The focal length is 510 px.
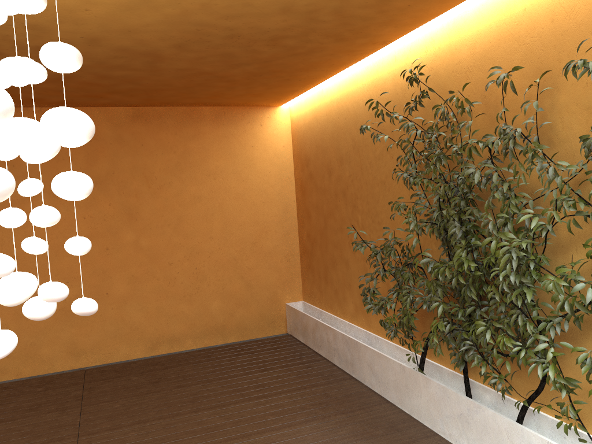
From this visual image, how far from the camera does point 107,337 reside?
6.04 metres

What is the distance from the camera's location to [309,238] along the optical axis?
6.51m

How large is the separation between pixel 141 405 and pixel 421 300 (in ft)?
8.91

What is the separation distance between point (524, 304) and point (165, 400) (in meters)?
3.38

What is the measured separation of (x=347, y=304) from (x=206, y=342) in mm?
1982

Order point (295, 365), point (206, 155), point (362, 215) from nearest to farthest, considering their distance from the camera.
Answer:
point (362, 215)
point (295, 365)
point (206, 155)

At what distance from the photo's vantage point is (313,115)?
6.06 m

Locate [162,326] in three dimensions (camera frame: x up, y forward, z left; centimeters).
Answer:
(-127, 626, 163)

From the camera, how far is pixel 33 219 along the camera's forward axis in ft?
4.52

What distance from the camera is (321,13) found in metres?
3.34

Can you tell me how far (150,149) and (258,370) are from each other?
9.48 feet

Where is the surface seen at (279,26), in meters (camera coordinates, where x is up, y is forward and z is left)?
(1.35, 3.54, 0.11)

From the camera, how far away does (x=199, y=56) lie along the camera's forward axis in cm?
415

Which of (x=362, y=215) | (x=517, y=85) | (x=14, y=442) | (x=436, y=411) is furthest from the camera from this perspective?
(x=362, y=215)

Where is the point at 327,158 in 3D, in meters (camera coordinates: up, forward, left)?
(0.72, 5.78, -0.36)

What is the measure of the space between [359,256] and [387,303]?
1.42 meters

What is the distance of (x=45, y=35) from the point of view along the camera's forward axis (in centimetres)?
341

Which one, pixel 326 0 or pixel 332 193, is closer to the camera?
pixel 326 0

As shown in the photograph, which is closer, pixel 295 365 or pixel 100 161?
pixel 295 365

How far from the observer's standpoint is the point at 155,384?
17.0 ft

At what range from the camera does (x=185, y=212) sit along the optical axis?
20.7ft

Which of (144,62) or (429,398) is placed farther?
(144,62)

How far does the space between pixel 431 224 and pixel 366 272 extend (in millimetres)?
1470
